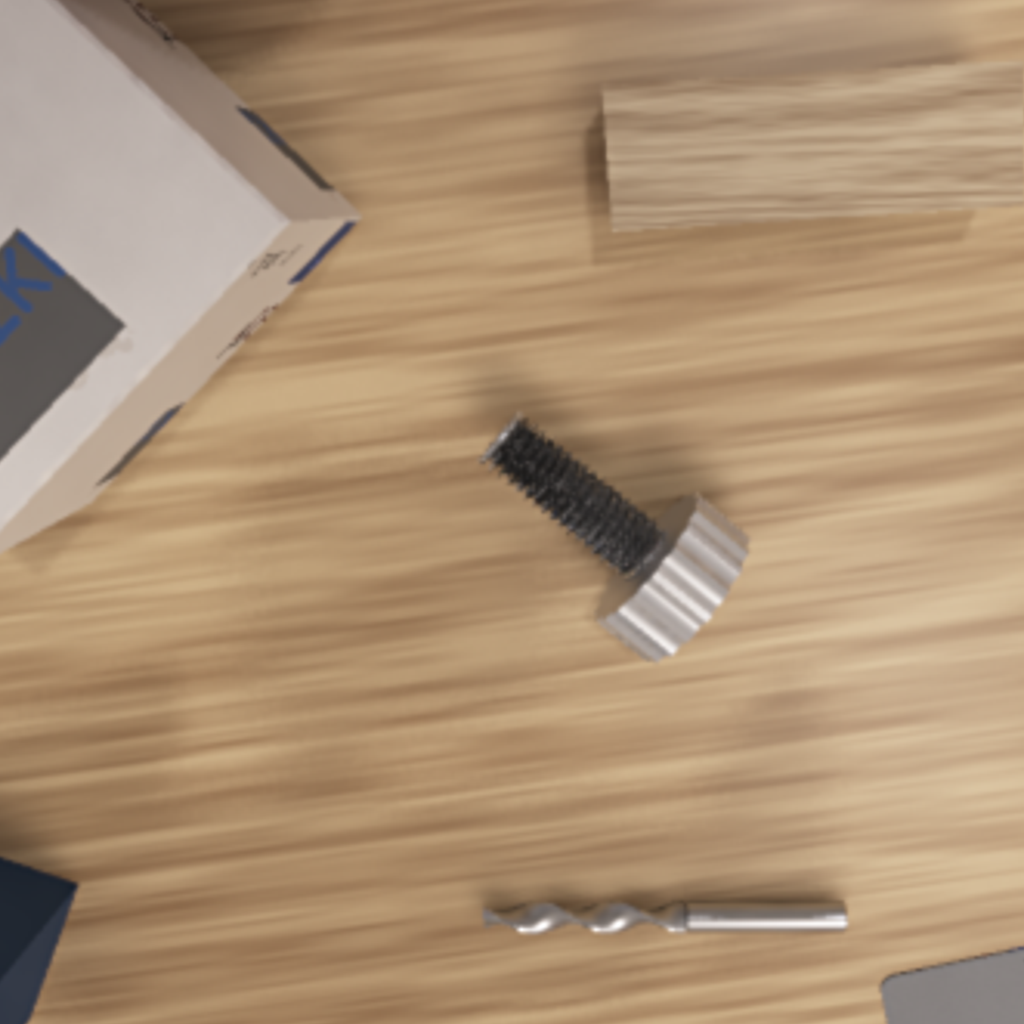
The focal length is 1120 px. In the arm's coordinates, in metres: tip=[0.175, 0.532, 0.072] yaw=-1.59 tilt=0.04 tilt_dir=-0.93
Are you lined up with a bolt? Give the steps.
Bolt: at (645, 555)
Where the gripper would land: (595, 509)
Offset right in the image ≈ 0.008 m
Offset up in the image ≈ -0.008 m
Image right, in the arm's axes = (cos(yaw), sin(yaw)) = (cos(-1.59), sin(-1.59)) = (-0.019, -1.000)
Image up, in the arm's axes = (-sin(yaw), cos(yaw)) = (1.000, -0.019)
Move = offset right × image right + offset up × image up = 0.008 × (-0.019, -1.000) + (-0.008) × (1.000, -0.019) = (-0.008, -0.008) m
New position = tip + move = (0.175, 0.532) + (-0.008, -0.008) = (0.167, 0.524) m
Length of the move = √((-0.008)² + (-0.008)²) = 0.011 m
Lined up (within 0.02 m)? 0.011 < 0.02, so yes
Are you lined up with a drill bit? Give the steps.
Drill bit: at (679, 917)
Where the gripper would land: (595, 509)
Offset right in the image ≈ 0.016 m
Offset up in the image ≈ -0.088 m
Image right, in the arm's axes = (cos(yaw), sin(yaw)) = (cos(-1.59), sin(-1.59)) = (-0.019, -1.000)
Image up, in the arm's axes = (-sin(yaw), cos(yaw)) = (1.000, -0.019)
Move = offset right × image right + offset up × image up = 0.016 × (-0.019, -1.000) + (-0.088) × (1.000, -0.019) = (-0.088, -0.014) m
New position = tip + move = (0.175, 0.532) + (-0.088, -0.014) = (0.087, 0.518) m
Length of the move = √((-0.088)² + (-0.014)²) = 0.089 m
Lined up (within 0.02 m)? 0.089 ≥ 0.02, so no
